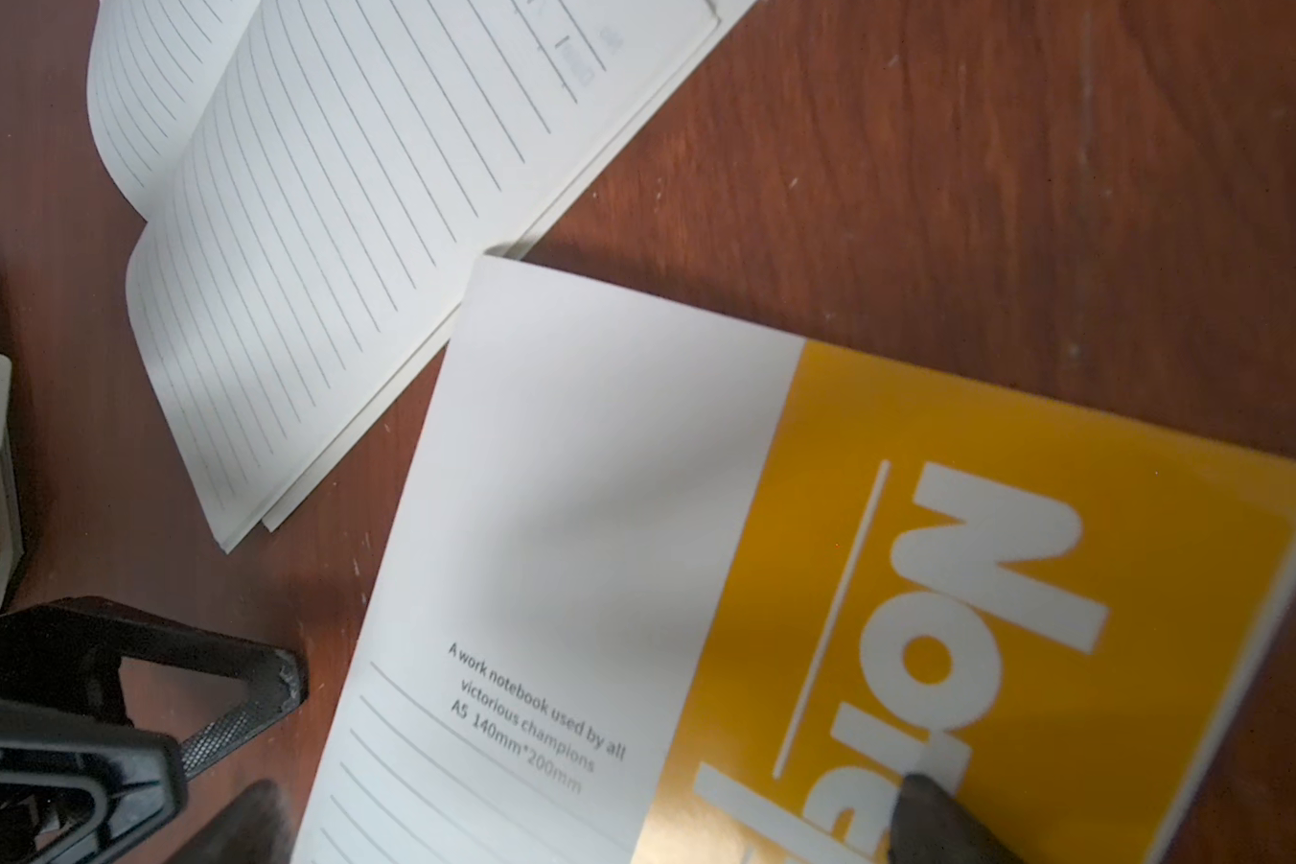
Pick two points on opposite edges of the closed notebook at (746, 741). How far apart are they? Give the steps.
Physical size ≈ 15.9 cm
Endpoints: (359, 641), (1164, 849)
Apparent size = √((1164 - 359)² + (849 - 641)²) = 831 px
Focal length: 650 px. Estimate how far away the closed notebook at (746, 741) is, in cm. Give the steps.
Distance = focal length × physical size / apparent size = 650 × 15.9 / 831 = 12.4 cm
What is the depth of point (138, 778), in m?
0.139
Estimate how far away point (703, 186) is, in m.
0.116
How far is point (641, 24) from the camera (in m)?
0.123
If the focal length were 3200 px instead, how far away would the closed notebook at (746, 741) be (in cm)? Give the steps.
Distance = focal length × physical size / apparent size = 3200 × 15.9 / 831 = 61.2 cm
